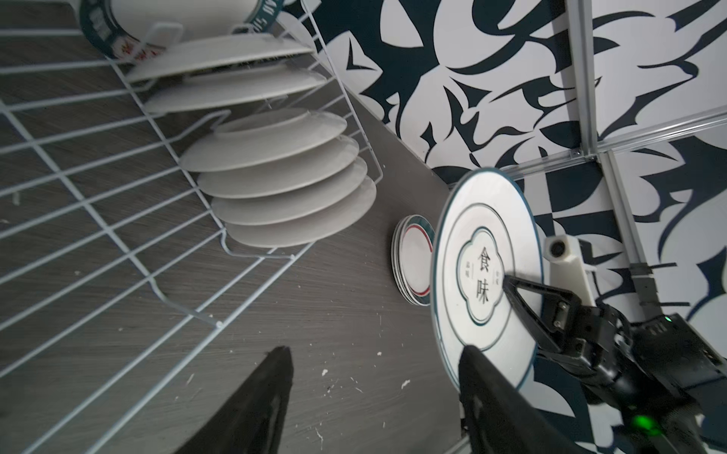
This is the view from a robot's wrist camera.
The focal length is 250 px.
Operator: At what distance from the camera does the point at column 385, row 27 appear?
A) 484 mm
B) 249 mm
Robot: A
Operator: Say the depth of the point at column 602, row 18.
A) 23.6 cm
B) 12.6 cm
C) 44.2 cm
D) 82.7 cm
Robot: C
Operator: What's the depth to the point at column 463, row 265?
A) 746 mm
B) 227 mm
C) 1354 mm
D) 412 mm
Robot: B
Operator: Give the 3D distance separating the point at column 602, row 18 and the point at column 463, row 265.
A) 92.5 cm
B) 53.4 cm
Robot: B
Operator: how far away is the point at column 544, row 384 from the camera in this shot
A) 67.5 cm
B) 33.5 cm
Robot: A
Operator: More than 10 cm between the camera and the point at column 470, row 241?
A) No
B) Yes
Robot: B
